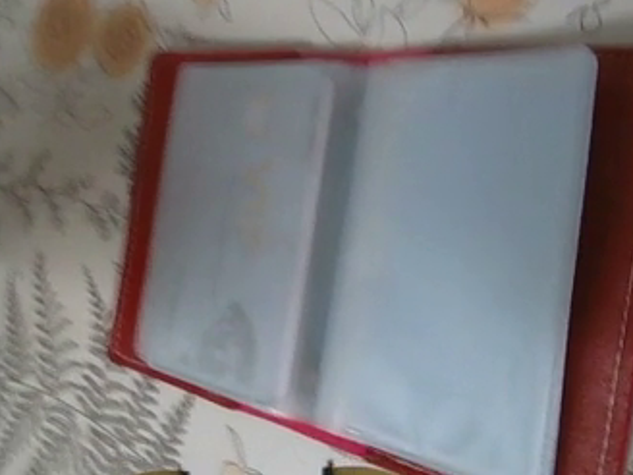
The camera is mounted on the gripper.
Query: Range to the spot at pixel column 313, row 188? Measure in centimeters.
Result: about 20.0 centimeters
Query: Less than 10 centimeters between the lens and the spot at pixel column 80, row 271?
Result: no
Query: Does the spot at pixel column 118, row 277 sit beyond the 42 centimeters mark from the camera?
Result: no
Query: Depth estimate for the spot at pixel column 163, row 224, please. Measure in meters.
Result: about 0.234 meters
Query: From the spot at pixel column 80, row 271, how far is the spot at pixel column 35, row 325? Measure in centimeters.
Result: about 3.3 centimeters
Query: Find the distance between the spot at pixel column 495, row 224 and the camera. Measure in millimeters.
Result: about 167 millimeters
